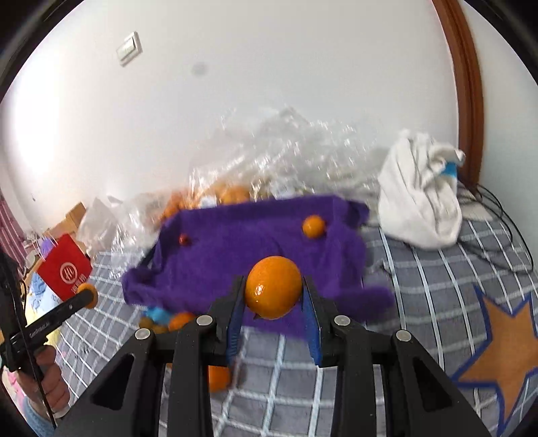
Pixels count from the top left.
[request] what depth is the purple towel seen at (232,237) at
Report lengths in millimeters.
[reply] Looks like 355 millimeters.
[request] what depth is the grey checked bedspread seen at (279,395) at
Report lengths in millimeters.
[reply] Looks like 149 millimeters.
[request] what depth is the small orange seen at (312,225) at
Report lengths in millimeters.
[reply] Looks like 288 millimeters.
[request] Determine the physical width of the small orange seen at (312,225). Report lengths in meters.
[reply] roughly 0.033 meters
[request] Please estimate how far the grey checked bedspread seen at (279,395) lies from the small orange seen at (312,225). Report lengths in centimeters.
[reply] approx 21.9 centimeters
